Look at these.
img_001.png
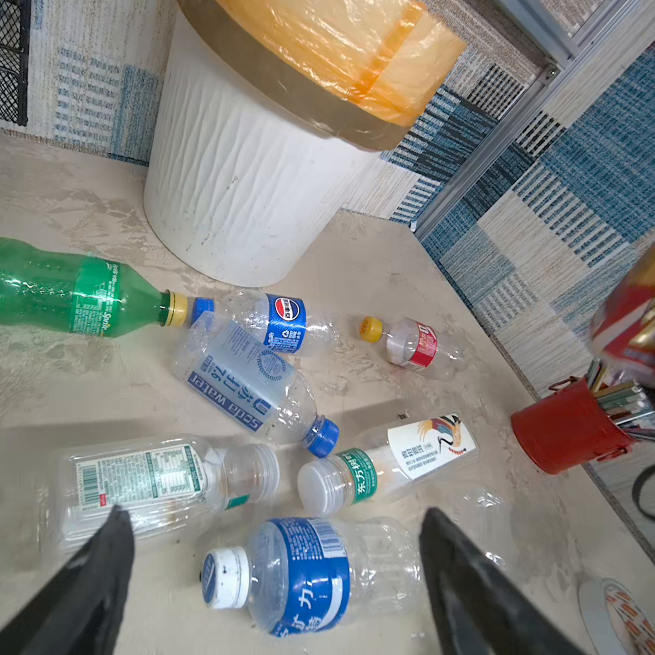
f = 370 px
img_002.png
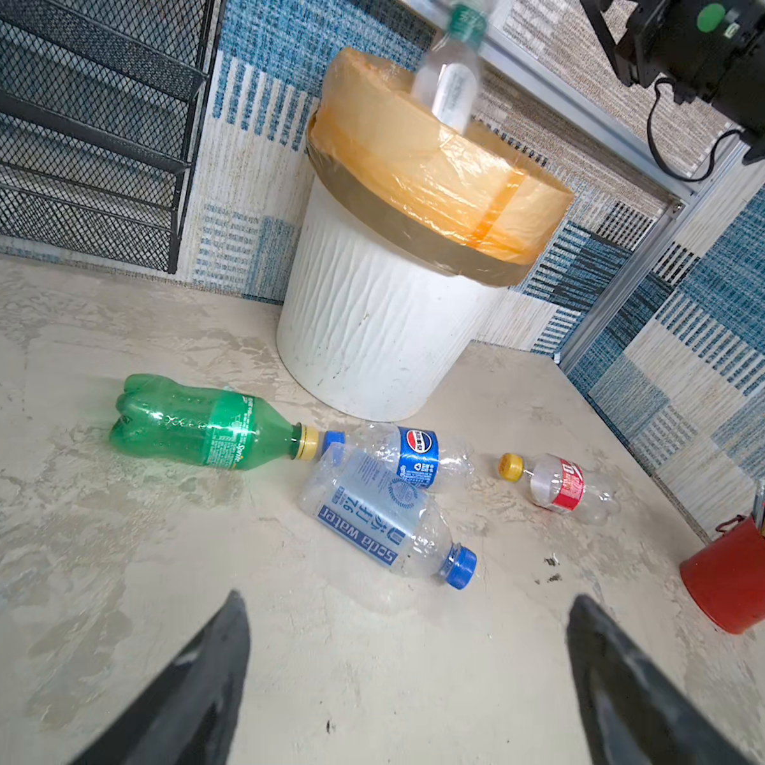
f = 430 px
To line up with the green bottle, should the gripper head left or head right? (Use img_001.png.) Left
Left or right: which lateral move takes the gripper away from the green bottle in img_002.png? Right
